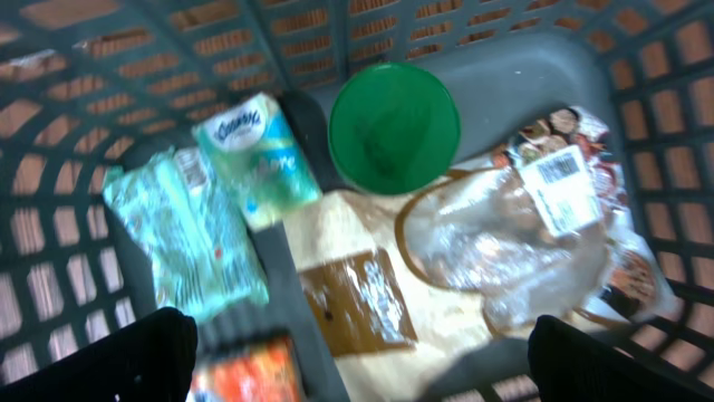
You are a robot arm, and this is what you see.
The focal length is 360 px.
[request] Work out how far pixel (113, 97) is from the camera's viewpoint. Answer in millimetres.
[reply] It's about 182 mm away.
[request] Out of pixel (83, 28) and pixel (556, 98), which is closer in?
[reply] The closer one is pixel (83, 28).
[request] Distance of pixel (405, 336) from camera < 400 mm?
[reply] Yes
